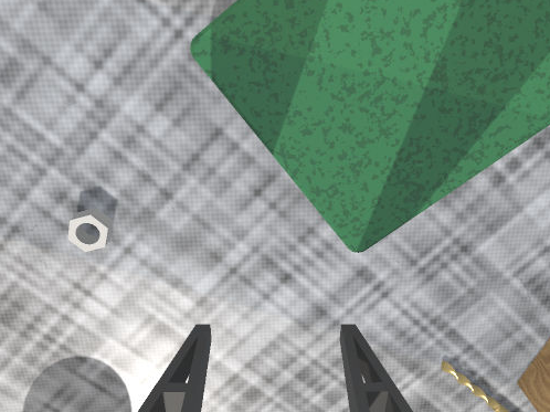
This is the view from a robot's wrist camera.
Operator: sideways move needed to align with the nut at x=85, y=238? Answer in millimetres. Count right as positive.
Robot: -68
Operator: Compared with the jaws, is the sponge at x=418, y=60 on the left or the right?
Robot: right
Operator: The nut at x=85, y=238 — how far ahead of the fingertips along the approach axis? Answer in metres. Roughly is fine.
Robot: 0.04
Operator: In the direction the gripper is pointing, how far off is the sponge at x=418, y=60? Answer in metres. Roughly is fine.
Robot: 0.02
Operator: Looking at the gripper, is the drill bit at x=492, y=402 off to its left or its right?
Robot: right
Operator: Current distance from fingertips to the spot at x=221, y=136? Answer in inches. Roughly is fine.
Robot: 3
